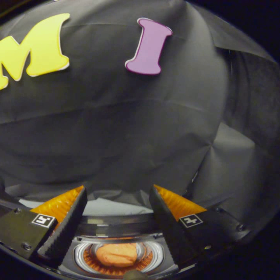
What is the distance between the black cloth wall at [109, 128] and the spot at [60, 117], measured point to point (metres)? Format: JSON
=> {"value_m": 0.200}
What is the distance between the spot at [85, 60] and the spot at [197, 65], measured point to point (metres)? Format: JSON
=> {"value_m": 0.400}
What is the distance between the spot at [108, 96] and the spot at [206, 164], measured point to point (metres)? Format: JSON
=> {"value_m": 0.568}
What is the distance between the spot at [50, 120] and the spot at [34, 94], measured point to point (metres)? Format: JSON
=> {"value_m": 0.129}
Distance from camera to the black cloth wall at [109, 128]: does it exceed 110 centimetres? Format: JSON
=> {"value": false}
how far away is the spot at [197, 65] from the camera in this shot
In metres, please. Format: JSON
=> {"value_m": 0.356}
